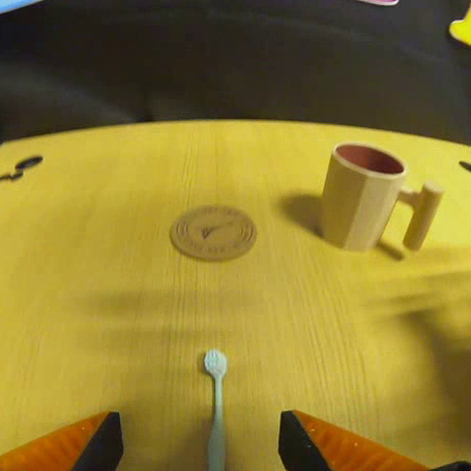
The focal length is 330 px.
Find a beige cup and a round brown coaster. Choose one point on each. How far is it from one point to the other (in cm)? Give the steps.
Beige cup: pixel (362, 197), depth ≈ 26.9 cm
Round brown coaster: pixel (213, 234), depth ≈ 35.9 cm
Gap across the image ≈ 13.7 cm
Depth gap = 35.9 − 26.9 = 9.0 cm
Total distance = √(gap across the image² + depth gap²) = √(13.7² + 9.0²) = 16.4 cm
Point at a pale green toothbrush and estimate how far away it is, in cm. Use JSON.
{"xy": [214, 451], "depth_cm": 19.2}
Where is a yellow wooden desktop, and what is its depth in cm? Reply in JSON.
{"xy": [36, 306], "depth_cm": 28.6}
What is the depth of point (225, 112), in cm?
57.0
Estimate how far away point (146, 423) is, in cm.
21.1
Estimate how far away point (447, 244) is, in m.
0.343
